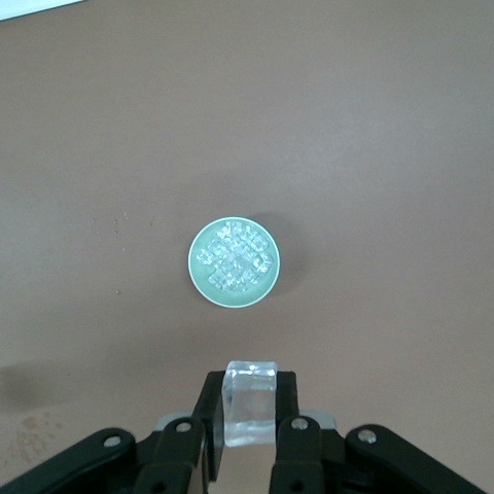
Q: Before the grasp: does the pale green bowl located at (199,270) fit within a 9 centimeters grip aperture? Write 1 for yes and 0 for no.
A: 0
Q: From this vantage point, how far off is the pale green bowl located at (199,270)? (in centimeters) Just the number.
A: 60.1
